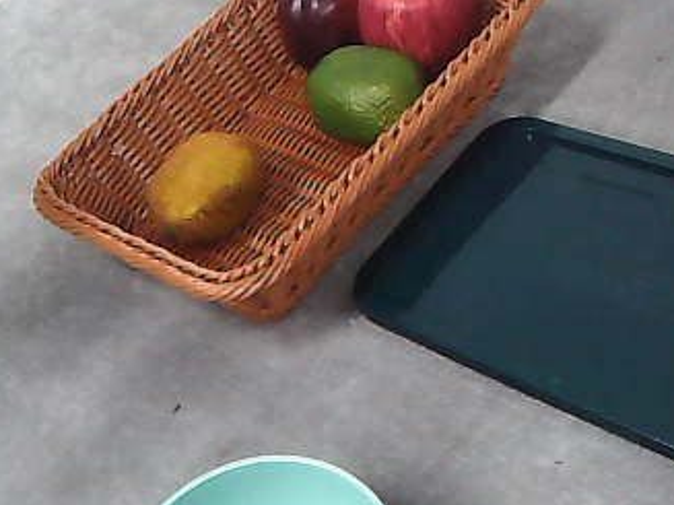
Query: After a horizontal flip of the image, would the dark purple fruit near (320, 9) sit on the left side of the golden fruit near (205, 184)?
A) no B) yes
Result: B)
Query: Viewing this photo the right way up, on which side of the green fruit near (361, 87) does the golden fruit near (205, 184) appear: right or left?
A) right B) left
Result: B)
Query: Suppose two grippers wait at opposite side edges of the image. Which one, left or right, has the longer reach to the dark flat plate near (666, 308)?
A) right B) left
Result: B)
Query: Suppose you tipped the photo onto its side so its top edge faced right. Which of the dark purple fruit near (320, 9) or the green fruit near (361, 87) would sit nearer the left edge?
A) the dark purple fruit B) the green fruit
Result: B)
